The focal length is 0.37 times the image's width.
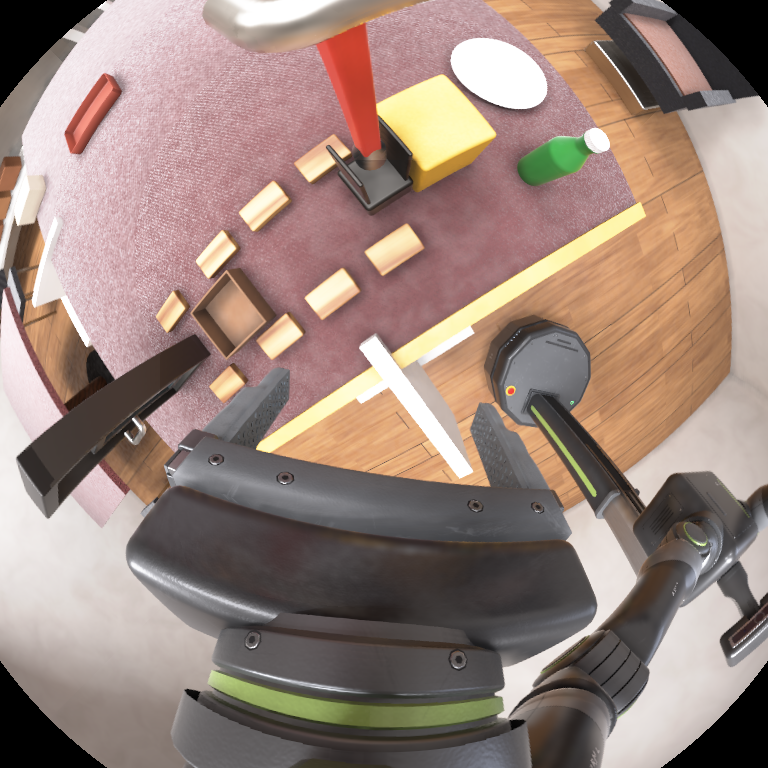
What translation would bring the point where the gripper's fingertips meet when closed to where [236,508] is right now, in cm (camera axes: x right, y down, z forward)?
(-3.3, 1.8, -10.9)

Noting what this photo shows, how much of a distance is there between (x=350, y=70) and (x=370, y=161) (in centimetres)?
19.8

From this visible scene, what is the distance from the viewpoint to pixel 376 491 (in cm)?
6.9

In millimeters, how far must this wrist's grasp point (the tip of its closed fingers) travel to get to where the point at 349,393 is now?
488

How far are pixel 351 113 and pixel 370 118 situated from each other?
29 millimetres

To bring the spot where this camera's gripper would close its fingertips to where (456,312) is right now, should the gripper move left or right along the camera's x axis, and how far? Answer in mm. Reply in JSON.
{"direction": "right", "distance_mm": 149}

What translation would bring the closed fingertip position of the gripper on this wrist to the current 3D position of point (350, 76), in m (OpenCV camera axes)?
(-0.022, -0.213, -0.056)

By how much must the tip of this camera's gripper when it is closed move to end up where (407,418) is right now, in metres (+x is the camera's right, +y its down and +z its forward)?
(0.130, 0.180, 1.394)

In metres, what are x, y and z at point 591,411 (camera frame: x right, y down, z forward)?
(1.354, 0.179, 1.516)

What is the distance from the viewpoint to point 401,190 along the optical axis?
41.1cm

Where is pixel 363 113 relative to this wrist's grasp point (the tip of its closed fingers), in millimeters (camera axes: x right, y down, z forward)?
(-17, -242, 3)

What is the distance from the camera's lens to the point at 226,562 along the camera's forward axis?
0.136ft

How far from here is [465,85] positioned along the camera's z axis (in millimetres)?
330

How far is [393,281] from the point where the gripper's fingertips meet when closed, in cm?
43.7

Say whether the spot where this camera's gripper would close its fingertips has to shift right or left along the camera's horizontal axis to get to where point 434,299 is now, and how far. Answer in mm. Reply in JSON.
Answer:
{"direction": "right", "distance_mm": 103}

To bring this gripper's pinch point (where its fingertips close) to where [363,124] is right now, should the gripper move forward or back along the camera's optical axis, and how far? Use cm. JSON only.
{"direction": "forward", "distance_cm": 2.3}

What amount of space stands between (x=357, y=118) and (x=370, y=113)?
0.014 metres

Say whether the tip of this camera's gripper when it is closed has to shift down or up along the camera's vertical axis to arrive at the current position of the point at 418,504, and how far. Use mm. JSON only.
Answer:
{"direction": "down", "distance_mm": 21}

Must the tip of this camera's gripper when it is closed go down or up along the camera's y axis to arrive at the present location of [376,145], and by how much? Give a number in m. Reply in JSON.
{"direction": "up", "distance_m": 0.287}

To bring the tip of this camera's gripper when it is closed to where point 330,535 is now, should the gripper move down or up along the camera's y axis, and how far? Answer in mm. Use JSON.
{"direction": "down", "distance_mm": 22}
